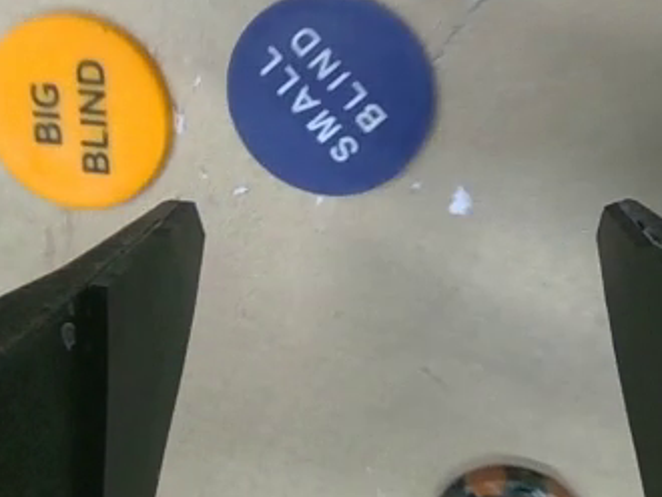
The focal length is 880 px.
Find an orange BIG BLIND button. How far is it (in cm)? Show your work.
Location: (77, 115)
Edges: (76, 15), (76, 207)
Apparent span = 207 - 15 = 192 px
Real span ≈ 4.8 cm
Distance from the camera = focal length × real span / apparent span = 880 × 4.8 / 192 = 22.0 cm
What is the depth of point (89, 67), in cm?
20.5
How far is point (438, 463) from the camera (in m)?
0.223
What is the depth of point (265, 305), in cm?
21.8
